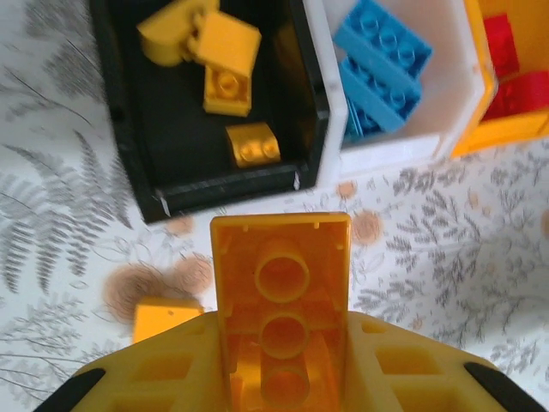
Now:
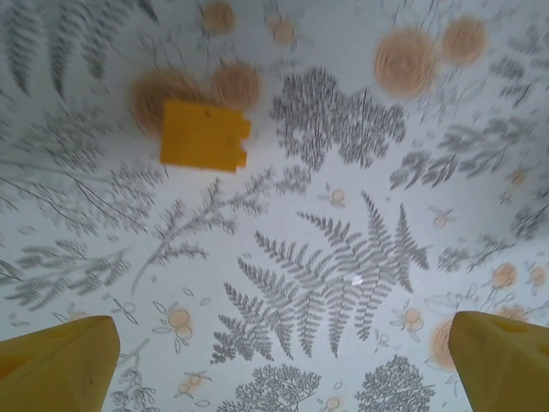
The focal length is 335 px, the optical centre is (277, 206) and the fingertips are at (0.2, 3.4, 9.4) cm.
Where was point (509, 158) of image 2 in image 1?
[408, 310]
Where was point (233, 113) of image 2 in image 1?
[190, 308]
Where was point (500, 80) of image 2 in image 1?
[395, 253]
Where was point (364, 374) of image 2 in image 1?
out of view
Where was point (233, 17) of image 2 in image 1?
[192, 221]
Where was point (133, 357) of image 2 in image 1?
out of view
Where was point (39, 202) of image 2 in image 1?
[12, 387]
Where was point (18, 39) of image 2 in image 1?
[13, 248]
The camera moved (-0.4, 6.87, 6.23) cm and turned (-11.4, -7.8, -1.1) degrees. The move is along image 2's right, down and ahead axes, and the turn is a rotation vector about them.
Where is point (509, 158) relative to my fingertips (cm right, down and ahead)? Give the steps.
In image 1: (408, 310)
Lens distortion: small
Without the rotation = (408, 310) rotated by (11.4, 7.8, 1.1) degrees = (455, 247)
Parallax in y = 247 - 158 = 89 px
Pixels from centre = 247 - 206 = 41 px
Depth = (focal length · move down - pixels from centre · move ahead) / parallax = (335 · 6.87 - 41 · 6.23) / 89 = (2301.45 - 255.43) / 89 = 2046.02 / 89 = 23.0 cm
Right of the camera ≈ 16.2 cm
Down from the camera ≈ -3.3 cm
From the fingertips = (right, down, depth) - fingertips = (16.2, -3.3, 23.0) - (0.2, 3.4, 9.4) = (16.0, -6.7, 13.6) cm
Would closing now pinch that exact spot? no
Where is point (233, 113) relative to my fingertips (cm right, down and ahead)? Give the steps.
In image 1: (190, 308)
Lens distortion: small
Without the rotation = (190, 308) rotated by (11.4, 7.8, 1.1) degrees = (239, 236)
Parallax in y = 236 - 113 = 123 px
Pixels from centre = 236 - 206 = 30 px
Depth = (focal length · move down - pixels from centre · move ahead) / parallax = (335 · 6.87 - 30 · 6.23) / 123 = (2301.45 - 186.9) / 123 = 2114.55 / 123 = 17.2 cm
Right of the camera = (x - centre x) · depth / focal length = (233 - 277) · 17.2 / 335 = -2.3 cm
Down from the camera = (y - centre y) · depth / focal length = (113 - 206) · 17.2 / 335 = -4.8 cm
From the fingertips = (right, down, depth) - fingertips = (-2.3, -4.8, 17.2) - (0.2, 3.4, 9.4) = (-2.5, -8.2, 7.8) cm
Would closing now pinch that exact spot? no
